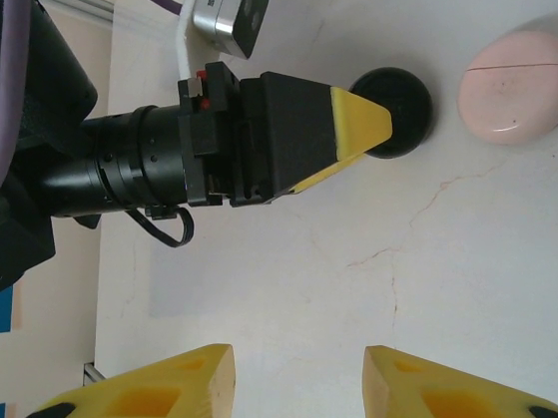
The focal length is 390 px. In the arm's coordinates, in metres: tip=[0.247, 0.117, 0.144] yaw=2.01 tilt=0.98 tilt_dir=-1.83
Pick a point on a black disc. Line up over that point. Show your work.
Black disc: at (393, 88)
Going straight down, the gripper lands at: (515, 315)
Offset right in the image ≈ -0.046 m
Offset up in the image ≈ 0.118 m
Image right, in the arm's axes = (cos(yaw), sin(yaw)) = (cos(2.01), sin(2.01)) = (-0.425, 0.905)
Image up, in the arm's axes = (-sin(yaw), cos(yaw)) = (-0.905, -0.425)
Move = offset right × image right + offset up × image up = -0.046 × (-0.425, 0.905) + 0.118 × (-0.905, -0.425) = (-0.087, -0.092) m
New position = tip + move = (0.247, 0.117) + (-0.087, -0.092) = (0.160, 0.025) m
Distance to move = √((-0.087)² + (-0.092)²) = 0.127 m
Lined up before the move (within 0.02 m)? 0.127 ≥ 0.02, so no
